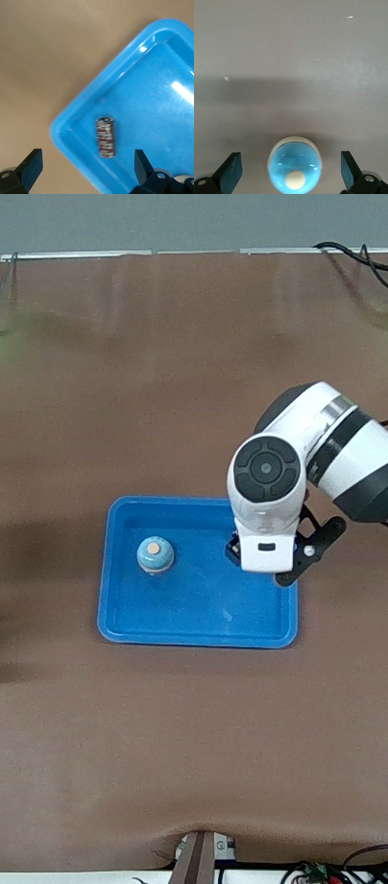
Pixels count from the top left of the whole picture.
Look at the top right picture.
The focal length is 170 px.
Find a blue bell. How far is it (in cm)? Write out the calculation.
Pixel: (295, 172)
Edges: (267, 166), (321, 166)
Size in pixels = 321 - 267 = 54 px
Physical size: about 5.9 cm
Distance from the camera = focal length * physical size / size in pixels = 170 * 5.9 / 54 = 18.6 cm
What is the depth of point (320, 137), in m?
0.211
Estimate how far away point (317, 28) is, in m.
0.203
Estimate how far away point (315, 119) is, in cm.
21.0
